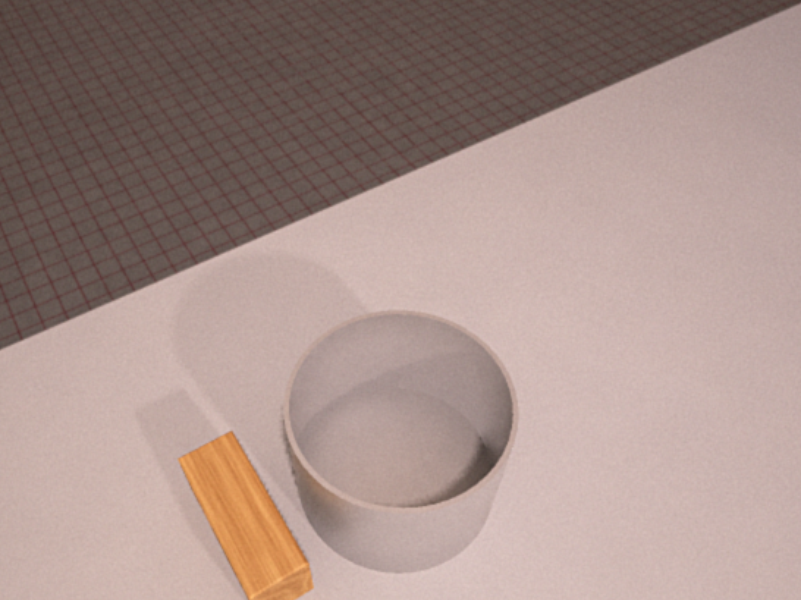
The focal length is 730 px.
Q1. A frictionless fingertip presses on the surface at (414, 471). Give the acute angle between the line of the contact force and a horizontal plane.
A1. Approximately 90 degrees.

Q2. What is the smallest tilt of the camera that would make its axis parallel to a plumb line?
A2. Approximately 39 degrees.

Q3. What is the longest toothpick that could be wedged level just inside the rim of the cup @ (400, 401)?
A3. Approximately 8.0 centimeters.

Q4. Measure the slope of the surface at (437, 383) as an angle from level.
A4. Approximately 89 degrees.

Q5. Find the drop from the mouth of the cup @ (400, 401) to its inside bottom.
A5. Approximately 5.4 centimeters.

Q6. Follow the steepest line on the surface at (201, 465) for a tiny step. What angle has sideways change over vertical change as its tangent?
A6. Approximately 90 degrees.

